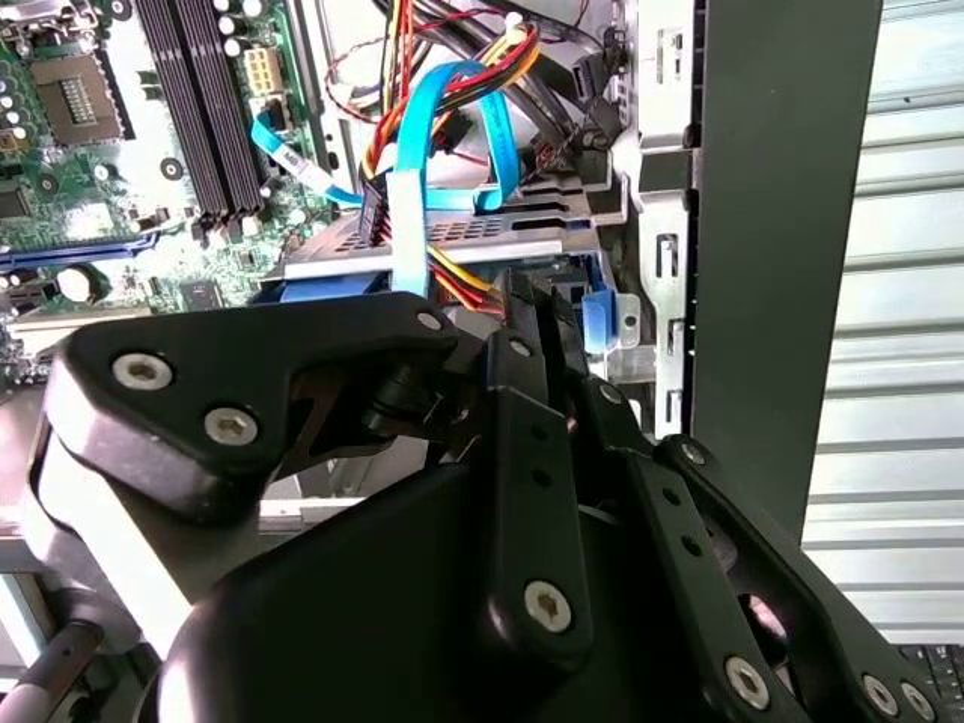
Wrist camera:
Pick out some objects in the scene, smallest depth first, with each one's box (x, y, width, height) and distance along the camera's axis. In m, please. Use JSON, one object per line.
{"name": "blue flat cable", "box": [396, 60, 124, 151], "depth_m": 0.158}
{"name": "blue flat cable", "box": [250, 113, 113, 93], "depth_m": 0.252}
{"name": "green motherboard", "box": [0, 0, 330, 384], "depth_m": 0.315}

